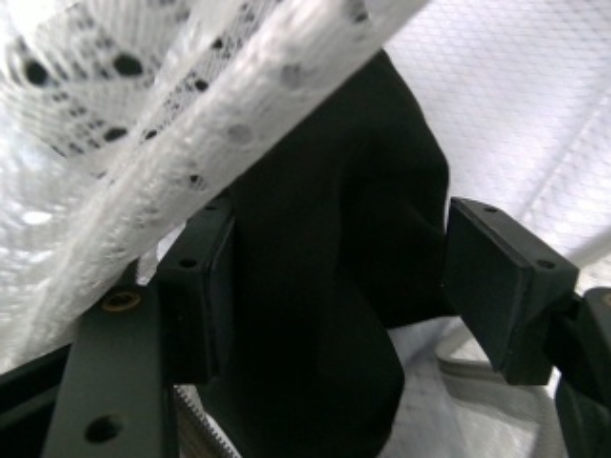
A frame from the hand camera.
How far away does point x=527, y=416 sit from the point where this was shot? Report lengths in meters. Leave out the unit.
0.121

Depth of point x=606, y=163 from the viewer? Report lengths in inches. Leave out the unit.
6.0

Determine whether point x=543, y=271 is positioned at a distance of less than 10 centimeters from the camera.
yes

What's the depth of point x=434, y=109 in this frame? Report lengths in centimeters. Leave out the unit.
17.9

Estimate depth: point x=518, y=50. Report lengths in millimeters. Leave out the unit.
184

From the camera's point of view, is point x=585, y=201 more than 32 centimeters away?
no

